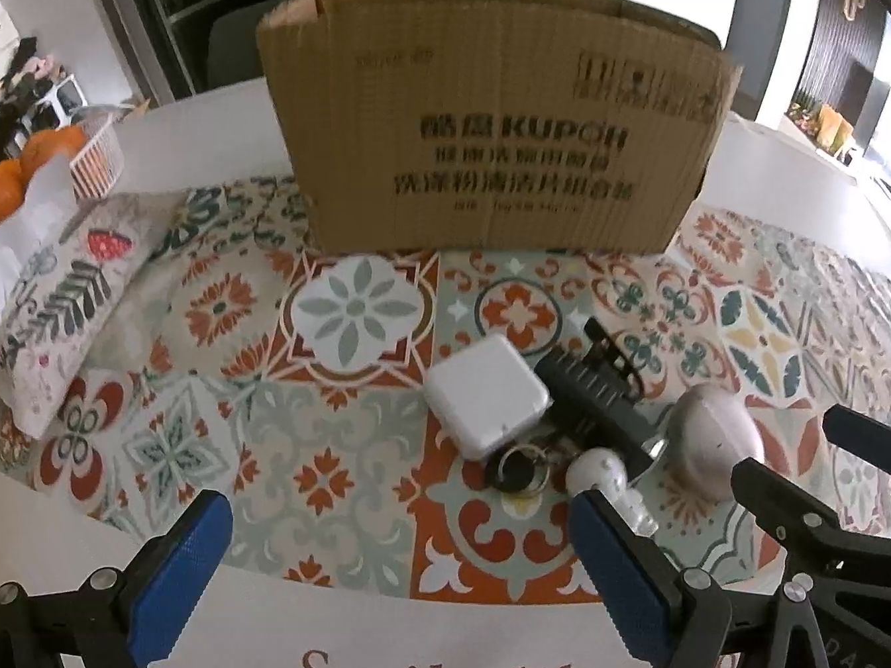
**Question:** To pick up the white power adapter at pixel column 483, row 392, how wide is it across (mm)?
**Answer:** 46

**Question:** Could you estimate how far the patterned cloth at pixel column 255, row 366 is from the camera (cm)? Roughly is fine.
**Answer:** 22

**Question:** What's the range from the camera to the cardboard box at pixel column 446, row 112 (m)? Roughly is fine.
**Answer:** 0.15

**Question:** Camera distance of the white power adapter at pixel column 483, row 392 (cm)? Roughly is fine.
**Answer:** 17

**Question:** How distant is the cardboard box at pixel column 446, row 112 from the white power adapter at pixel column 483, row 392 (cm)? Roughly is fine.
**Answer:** 13

